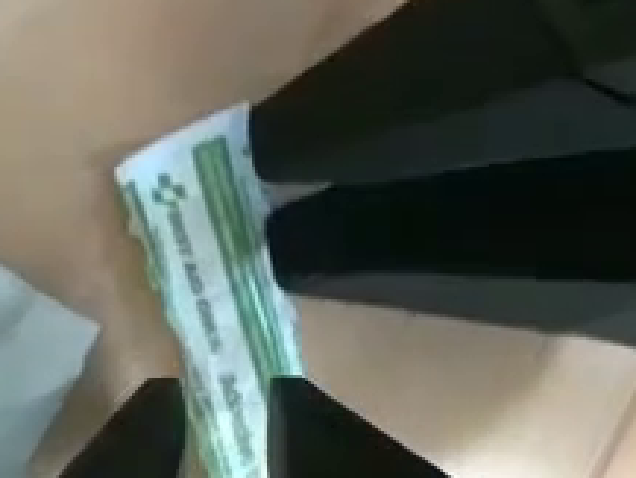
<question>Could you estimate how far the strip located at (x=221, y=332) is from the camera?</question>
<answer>about 4.1 inches</answer>
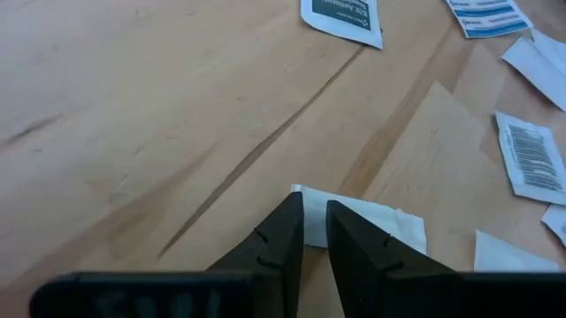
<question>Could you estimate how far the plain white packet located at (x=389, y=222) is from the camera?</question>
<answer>about 4.8 inches</answer>
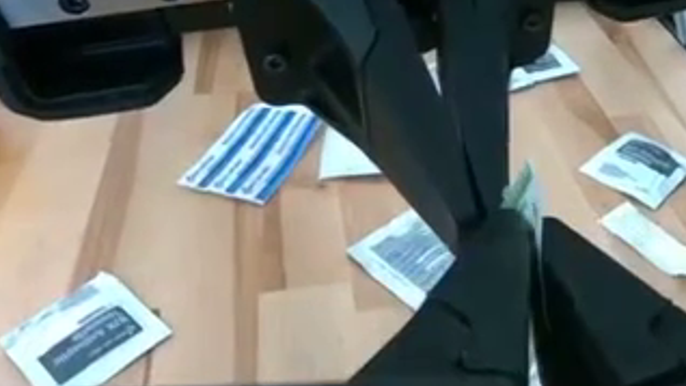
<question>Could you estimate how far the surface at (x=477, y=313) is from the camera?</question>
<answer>about 2.9 inches</answer>
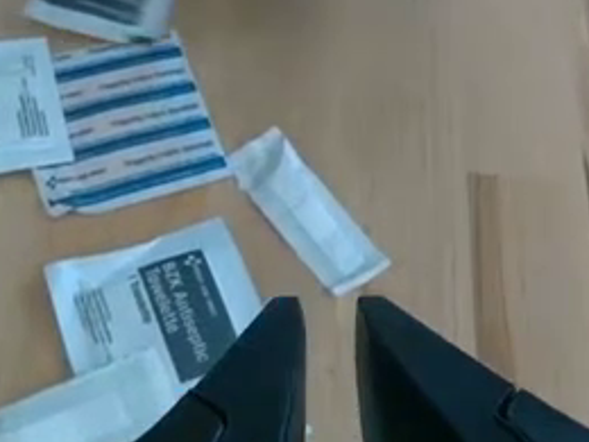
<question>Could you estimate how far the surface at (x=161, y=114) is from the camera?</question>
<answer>about 9.6 inches</answer>
